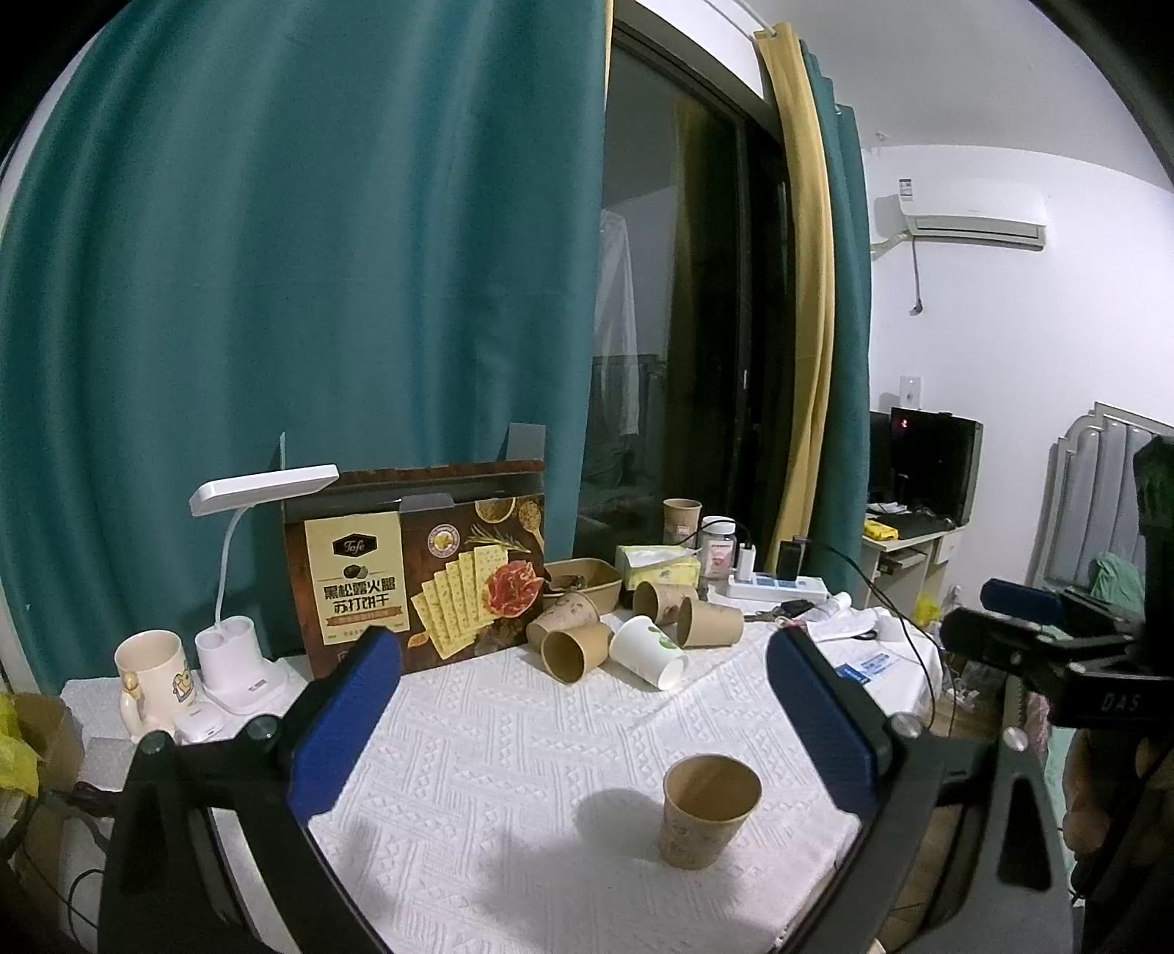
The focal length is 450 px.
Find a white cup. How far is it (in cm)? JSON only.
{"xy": [642, 647], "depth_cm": 51.8}
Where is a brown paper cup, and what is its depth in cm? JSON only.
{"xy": [711, 793], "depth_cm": 29.9}
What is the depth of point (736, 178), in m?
1.12
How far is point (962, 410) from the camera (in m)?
1.48
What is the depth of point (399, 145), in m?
0.43
